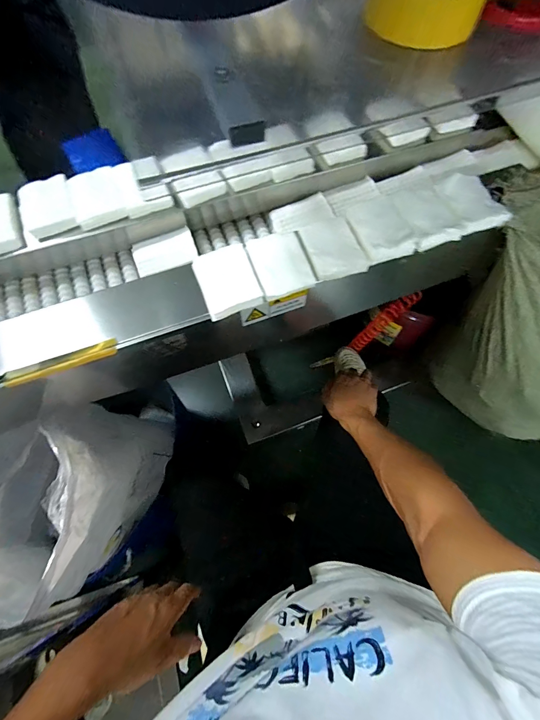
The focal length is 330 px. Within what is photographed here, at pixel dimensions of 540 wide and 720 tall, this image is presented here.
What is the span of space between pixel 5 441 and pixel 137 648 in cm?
64.7

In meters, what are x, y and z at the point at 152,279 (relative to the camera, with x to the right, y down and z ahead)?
(-0.184, -0.127, 0.517)

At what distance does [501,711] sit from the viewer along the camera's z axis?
0.561 feet

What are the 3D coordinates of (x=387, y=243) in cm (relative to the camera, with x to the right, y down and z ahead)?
(16.5, -16.4, 46.5)

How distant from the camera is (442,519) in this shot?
352 millimetres

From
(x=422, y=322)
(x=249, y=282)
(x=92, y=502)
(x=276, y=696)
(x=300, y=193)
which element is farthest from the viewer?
(x=422, y=322)

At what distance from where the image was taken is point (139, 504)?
76.5 cm

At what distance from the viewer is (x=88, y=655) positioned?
337mm

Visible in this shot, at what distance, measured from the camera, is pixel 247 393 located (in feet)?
4.036

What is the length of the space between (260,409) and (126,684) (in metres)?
0.906

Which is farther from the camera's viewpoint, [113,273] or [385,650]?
[113,273]

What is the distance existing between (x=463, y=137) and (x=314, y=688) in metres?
0.810

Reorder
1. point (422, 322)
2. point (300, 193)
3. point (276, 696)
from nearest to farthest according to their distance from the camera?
point (276, 696)
point (300, 193)
point (422, 322)

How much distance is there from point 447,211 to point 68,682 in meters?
0.722

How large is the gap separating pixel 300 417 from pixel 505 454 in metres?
0.811

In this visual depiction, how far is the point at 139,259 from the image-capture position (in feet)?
1.780

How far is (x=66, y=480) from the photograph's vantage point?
517 millimetres

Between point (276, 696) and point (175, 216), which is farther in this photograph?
point (175, 216)

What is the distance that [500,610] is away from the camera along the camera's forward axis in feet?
0.777

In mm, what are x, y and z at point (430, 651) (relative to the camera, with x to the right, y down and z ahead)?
(109, 197, 223)

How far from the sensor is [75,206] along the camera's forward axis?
0.506m

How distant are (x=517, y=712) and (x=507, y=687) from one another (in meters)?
0.011

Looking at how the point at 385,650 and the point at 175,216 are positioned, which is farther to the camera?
the point at 175,216
